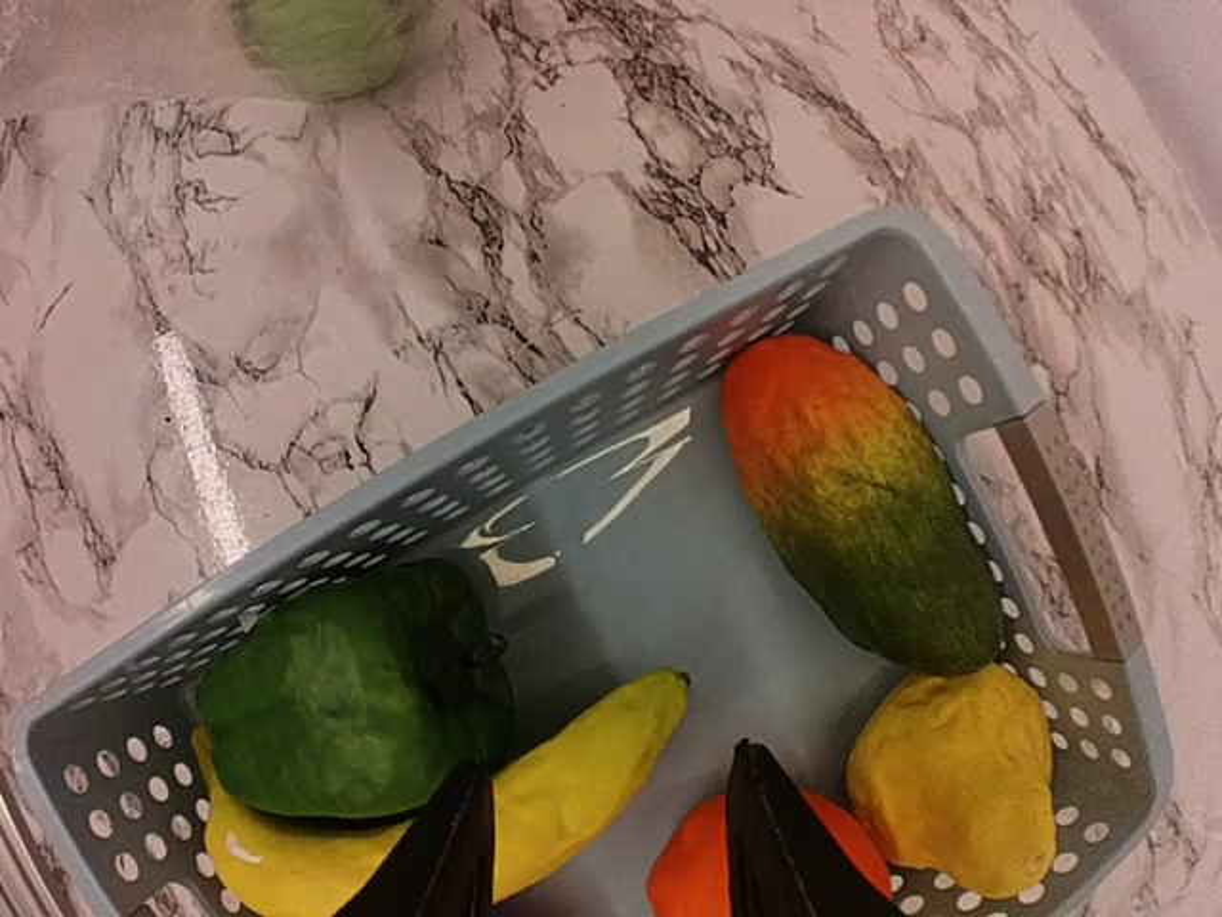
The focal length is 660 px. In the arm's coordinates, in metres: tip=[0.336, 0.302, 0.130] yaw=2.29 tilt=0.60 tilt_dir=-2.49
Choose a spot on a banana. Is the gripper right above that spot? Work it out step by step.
Banana: pixel (556, 784)
Spot straight below the gripper: (583, 662)
Error right in the image ~ -0.008 m
Error up in the image ~ -0.023 m
Image right, in the arm's axes = (cos(yaw), sin(yaw)) = (cos(2.29), sin(2.29)) = (-0.659, 0.752)
Image up, in the arm's axes = (-sin(yaw), cos(yaw)) = (-0.752, -0.659)
Move = error right * image right + error up * image up = -0.008 * (-0.659, 0.752) + (-0.023) * (-0.752, -0.659) = (0.023, 0.009) m
Target = tip + move = (0.336, 0.302) + (0.023, 0.009) = (0.359, 0.311) m
Distance to move = sqrt(0.023**2 + 0.009**2) = 0.025 m
Lined up (within 0.02 m)? 0.025 >= 0.02, so no
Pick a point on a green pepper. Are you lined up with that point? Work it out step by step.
Green pepper: pixel (346, 698)
Spot straight below the gripper: (583, 662)
Error right in the image ~ -0.060 m
Error up in the image ~ 0.000 m
Image right, in the arm's axes = (cos(yaw), sin(yaw)) = (cos(2.29), sin(2.29)) = (-0.659, 0.752)
Image up, in the arm's axes = (-sin(yaw), cos(yaw)) = (-0.752, -0.659)
Move = error right * image right + error up * image up = -0.060 * (-0.659, 0.752) + 0.000 * (-0.752, -0.659) = (0.040, -0.045) m
Target = tip + move = (0.336, 0.302) + (0.040, -0.045) = (0.376, 0.257) m
Distance to move = sqrt(0.040**2 + (-0.045)**2) = 0.060 m
Lined up (within 0.02 m)? 0.060 >= 0.02, so no
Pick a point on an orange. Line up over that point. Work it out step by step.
Orange: pixel (686, 889)
Spot straight below the gripper: (583, 662)
Error right in the image ~ 0.028 m
Error up in the image ~ -0.063 m
Image right, in the arm's axes = (cos(yaw), sin(yaw)) = (cos(2.29), sin(2.29)) = (-0.659, 0.752)
Image up, in the arm's axes = (-sin(yaw), cos(yaw)) = (-0.752, -0.659)
Move = error right * image right + error up * image up = 0.028 * (-0.659, 0.752) + (-0.063) * (-0.752, -0.659) = (0.029, 0.063) m
Target = tip + move = (0.336, 0.302) + (0.029, 0.063) = (0.365, 0.365) m
Distance to move = sqrt(0.029**2 + 0.063**2) = 0.069 m
Lined up before moving (within 0.02 m)? 0.069 >= 0.02, so no
